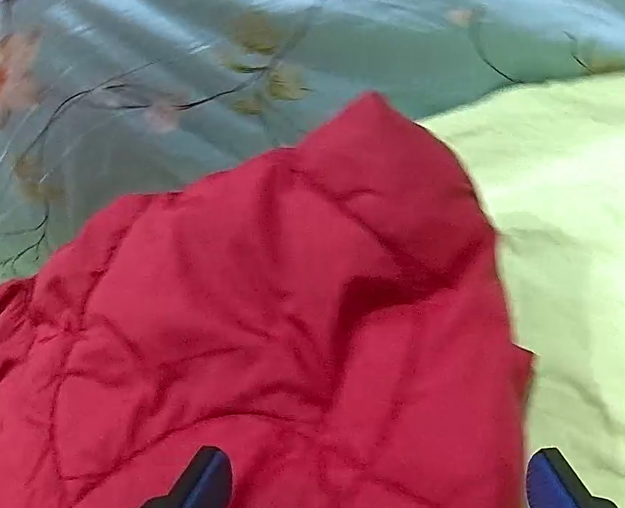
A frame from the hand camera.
[INFO] distance to point 505,103 minus distance to point 260,409 (cm): 12.5
[INFO] camera range to point 237,422 (cm): 16.0
[INFO] depth reading for point 61,44 (cm): 30.7
[INFO] point 272,81 distance from viewpoint (cm): 32.5
[INFO] point 130,298 depth value (cm): 19.3
